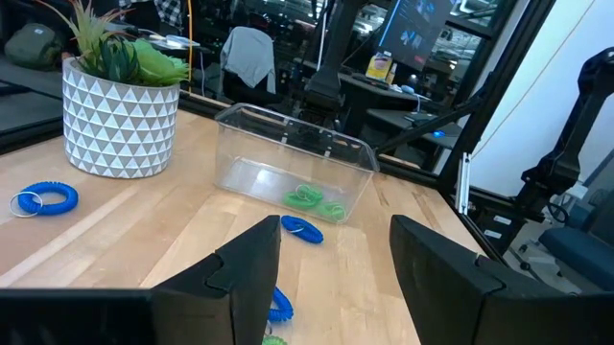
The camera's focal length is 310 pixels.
**Question:** Which edge of the image, right or left, is the gripper closer to than the blue coil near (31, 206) is?
**Answer:** right

**Question:** Measuring in pixels up from the bottom edge of the photo, is the potted plant at a lesser height than the blue coil?
**Answer:** no

**Question:** From the viewpoint of someone looking back toward the camera, is the potted plant on their right or left?
**Answer:** right

**Question:** Scanning this photo from top to bottom, which of the blue coil or the potted plant do you reach last?
**Answer:** the blue coil

**Question:** If the image were cropped to keep only x >= width / 2, would the potted plant be cut out?
**Answer:** yes

